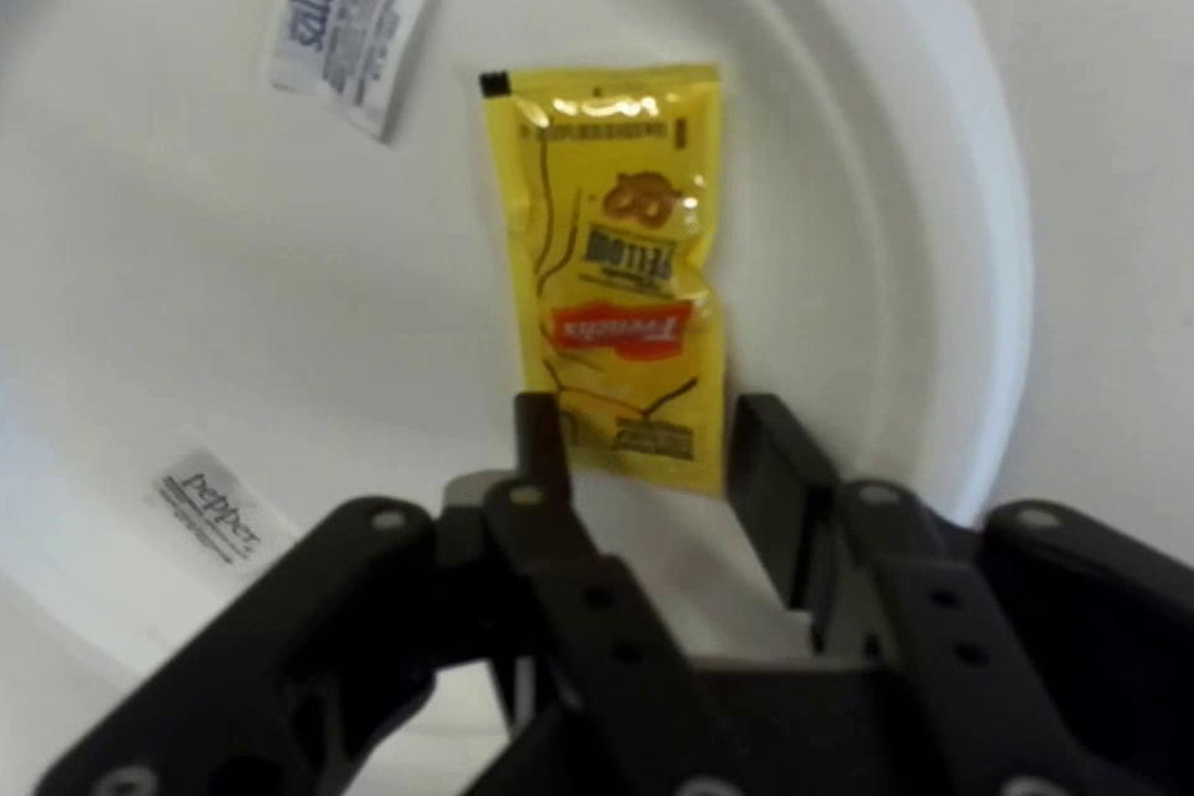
Is the breadth of the sachet smaller than 7 centimetres? True or false?
true
Can you estimate how far the sachet near [627, 231] is from the white plate near [983, 219]?
about 5.1 centimetres
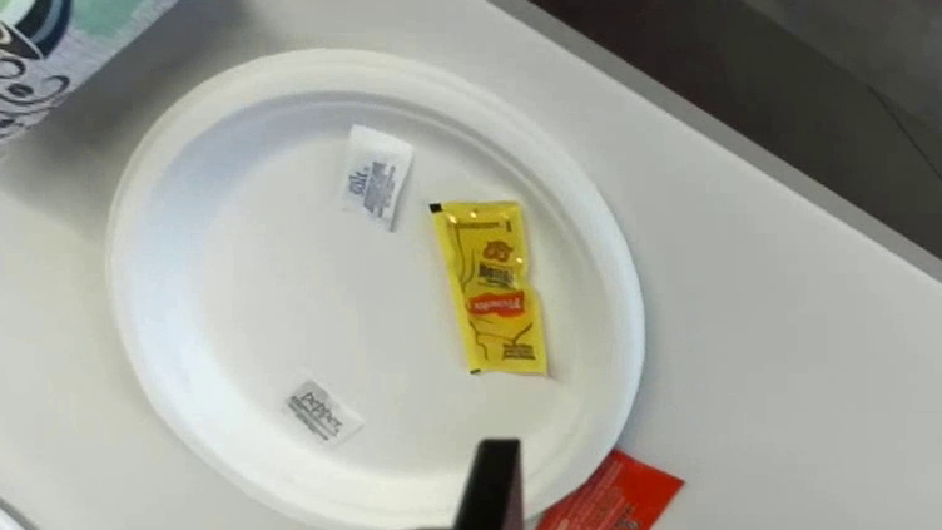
Can you estimate how far the sachet near [492, 290] is from the plate near [236, 290]?
about 11.4 centimetres
